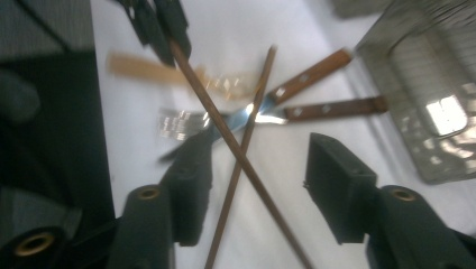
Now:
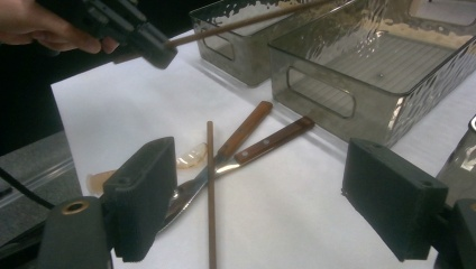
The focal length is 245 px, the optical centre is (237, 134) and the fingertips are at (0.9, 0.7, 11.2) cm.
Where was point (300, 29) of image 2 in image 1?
out of view
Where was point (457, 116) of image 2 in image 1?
out of view
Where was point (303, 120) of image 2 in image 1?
[377, 102]
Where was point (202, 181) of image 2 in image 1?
[241, 120]
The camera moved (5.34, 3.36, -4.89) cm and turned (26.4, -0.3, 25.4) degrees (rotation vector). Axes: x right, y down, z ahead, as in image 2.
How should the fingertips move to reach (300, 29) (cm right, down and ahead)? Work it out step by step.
In image 1: out of view, so can't triangulate
Depth ≈ 29.5 cm
Right of the camera = (x - centre x) · depth / focal length = (300 - 237) · 29.5 / 245 = 7.6 cm
Down from the camera = (y - centre y) · depth / focal length = (29 - 134) · 29.5 / 245 = -12.6 cm
Offset = (right, down, depth) - fingertips = (7.6, -12.6, 29.5) - (0.9, 0.7, 11.2) = (6.7, -13.3, 18.3) cm
Is that point where the fingertips would close? no
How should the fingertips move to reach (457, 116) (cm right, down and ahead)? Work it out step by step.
In image 1: out of view, so can't triangulate
Depth ≈ 25.8 cm
Right of the camera ≈ 23.4 cm
Down from the camera ≈ -2.0 cm
Offset = (right, down, depth) - fingertips = (23.4, -2.0, 25.8) - (0.9, 0.7, 11.2) = (22.5, -2.7, 14.6) cm
Is that point where the fingertips would close? no
